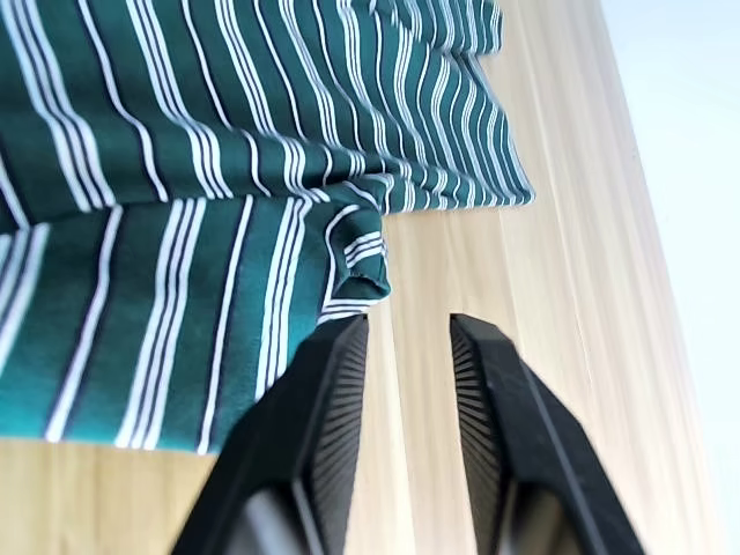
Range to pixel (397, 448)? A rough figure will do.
19 cm.

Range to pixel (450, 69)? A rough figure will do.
30 cm.

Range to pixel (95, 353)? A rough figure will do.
12 cm.

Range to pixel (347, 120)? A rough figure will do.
21 cm.

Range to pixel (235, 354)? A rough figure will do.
14 cm.

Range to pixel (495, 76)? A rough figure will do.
35 cm.

